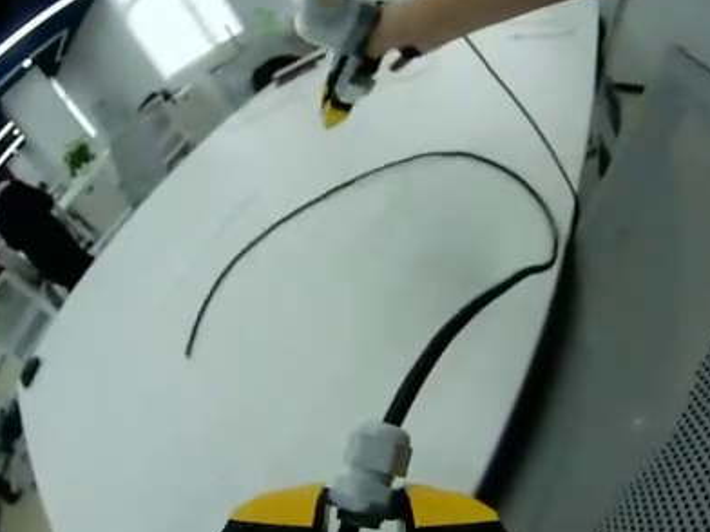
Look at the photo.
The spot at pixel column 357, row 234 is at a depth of 502mm.
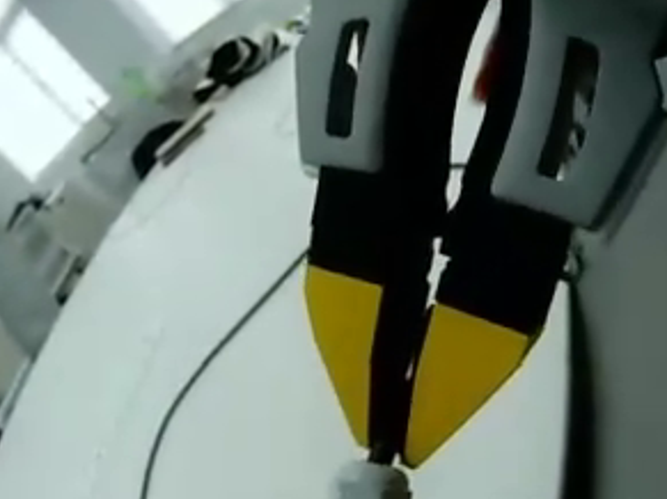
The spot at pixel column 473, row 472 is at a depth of 301mm.
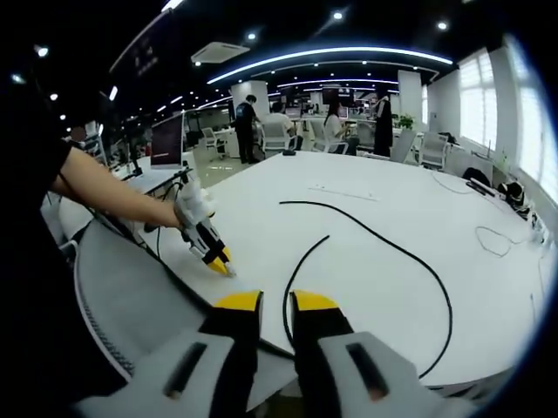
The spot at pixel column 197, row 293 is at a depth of 341mm.
